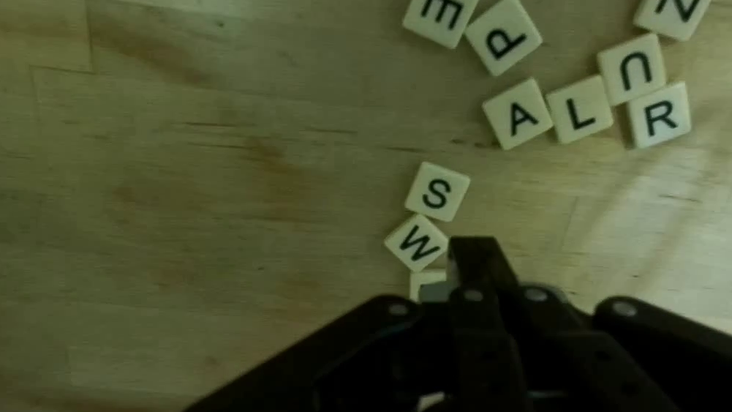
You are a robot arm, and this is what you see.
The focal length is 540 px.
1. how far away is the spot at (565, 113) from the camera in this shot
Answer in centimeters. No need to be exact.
Roughly 18 cm from the viewpoint.
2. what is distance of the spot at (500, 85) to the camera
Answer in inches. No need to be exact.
7 in from the camera.
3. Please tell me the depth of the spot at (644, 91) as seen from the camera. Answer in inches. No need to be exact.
Close to 7 in.
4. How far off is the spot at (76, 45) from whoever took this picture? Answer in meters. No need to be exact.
The camera is 0.18 m from the spot at (76, 45).
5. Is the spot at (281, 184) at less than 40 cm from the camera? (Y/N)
Y.
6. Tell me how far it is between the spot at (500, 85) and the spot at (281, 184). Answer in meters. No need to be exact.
approx 0.08 m
